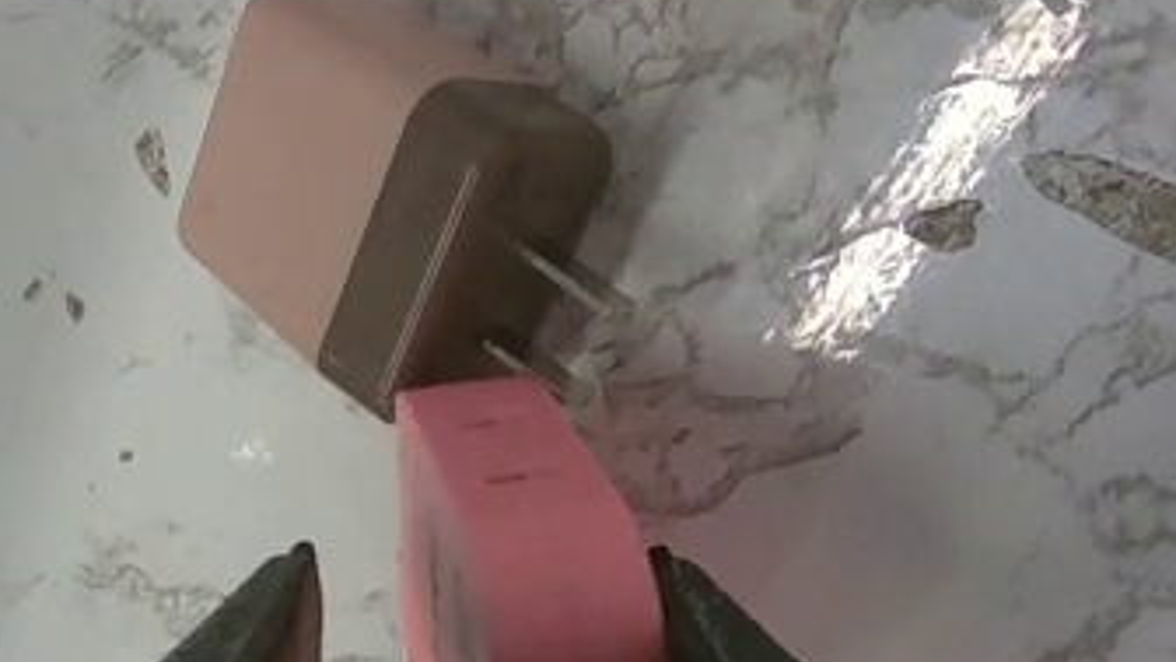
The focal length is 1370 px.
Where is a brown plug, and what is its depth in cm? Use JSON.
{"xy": [390, 194], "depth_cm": 15.8}
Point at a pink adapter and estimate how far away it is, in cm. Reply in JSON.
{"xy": [530, 604], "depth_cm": 12.4}
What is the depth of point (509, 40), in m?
0.18
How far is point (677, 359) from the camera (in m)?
0.17
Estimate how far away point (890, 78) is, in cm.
15.0
